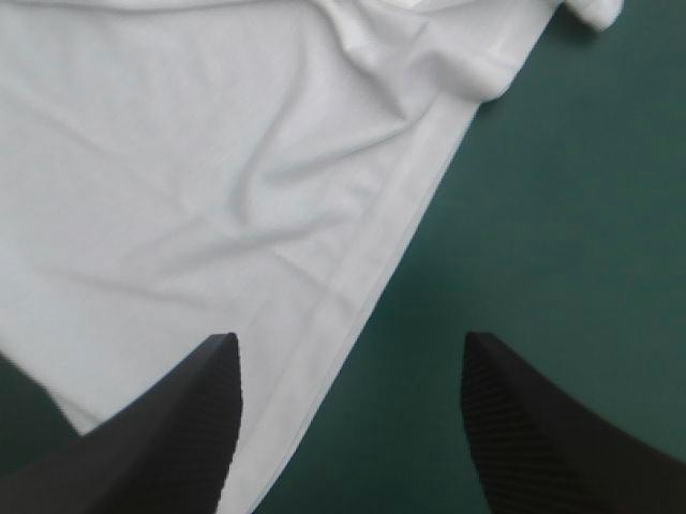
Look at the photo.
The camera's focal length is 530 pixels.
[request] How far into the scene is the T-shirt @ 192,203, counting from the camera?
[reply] 29.6cm
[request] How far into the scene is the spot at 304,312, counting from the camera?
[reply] 28.7cm
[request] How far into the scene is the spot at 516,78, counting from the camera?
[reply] 28.2cm
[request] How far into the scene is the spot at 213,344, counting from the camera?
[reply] 11.1cm
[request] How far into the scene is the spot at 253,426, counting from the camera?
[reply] 28.6cm
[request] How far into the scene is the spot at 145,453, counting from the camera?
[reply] 7.3cm
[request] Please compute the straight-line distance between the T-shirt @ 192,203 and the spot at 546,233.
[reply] 19.1cm
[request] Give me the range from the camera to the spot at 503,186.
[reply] 28.0cm
